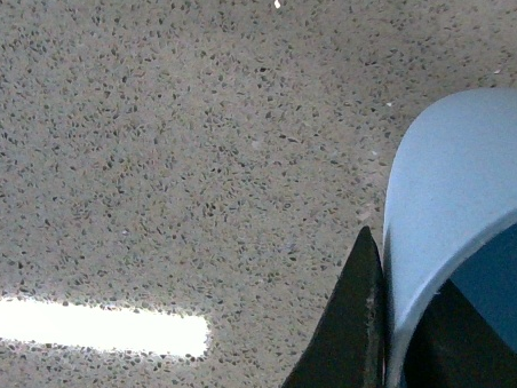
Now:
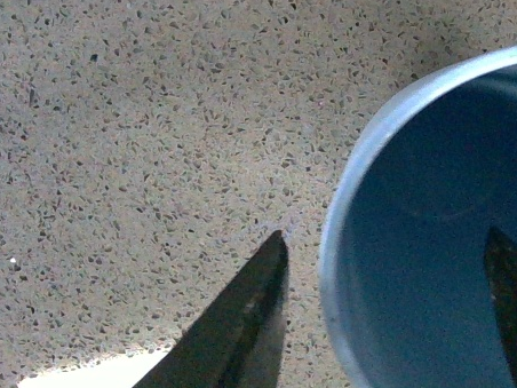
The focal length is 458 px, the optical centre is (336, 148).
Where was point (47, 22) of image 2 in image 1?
out of view
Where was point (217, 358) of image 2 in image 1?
on the gripper
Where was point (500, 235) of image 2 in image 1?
on the gripper
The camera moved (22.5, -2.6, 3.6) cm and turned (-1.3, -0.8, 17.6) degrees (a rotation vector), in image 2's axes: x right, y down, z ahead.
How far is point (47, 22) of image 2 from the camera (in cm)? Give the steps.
In image 1: out of view, so can't triangulate
Depth ~ 17.8 cm
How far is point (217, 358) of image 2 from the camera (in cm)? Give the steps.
In image 1: it moves with the camera, so can't triangulate
Depth ~ 6.3 cm
